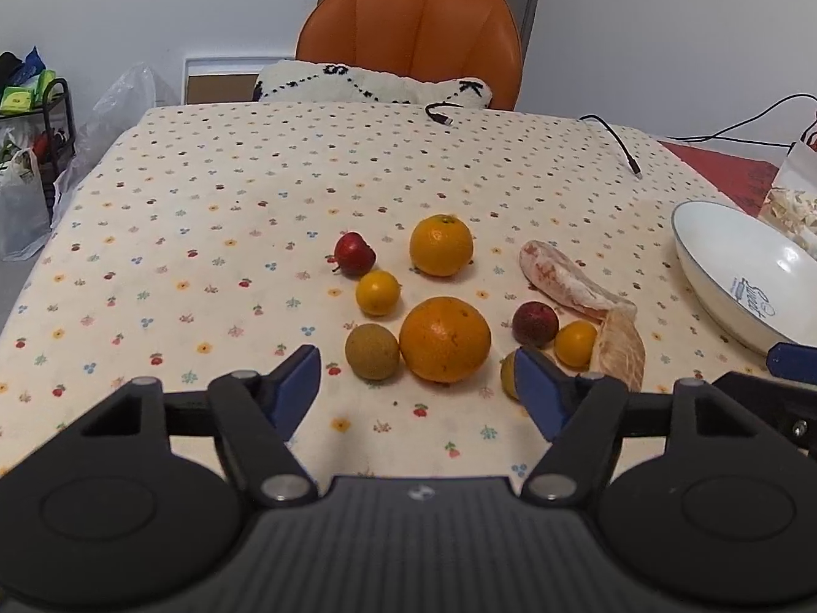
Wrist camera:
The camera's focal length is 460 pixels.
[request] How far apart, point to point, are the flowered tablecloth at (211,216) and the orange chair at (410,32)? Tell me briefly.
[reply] 78.8 centimeters
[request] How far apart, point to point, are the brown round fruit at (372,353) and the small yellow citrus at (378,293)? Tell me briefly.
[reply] 4.3 centimeters
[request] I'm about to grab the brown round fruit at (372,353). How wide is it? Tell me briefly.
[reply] 2.6 centimeters wide.
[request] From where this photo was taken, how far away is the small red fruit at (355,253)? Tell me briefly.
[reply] Around 26.3 centimeters.
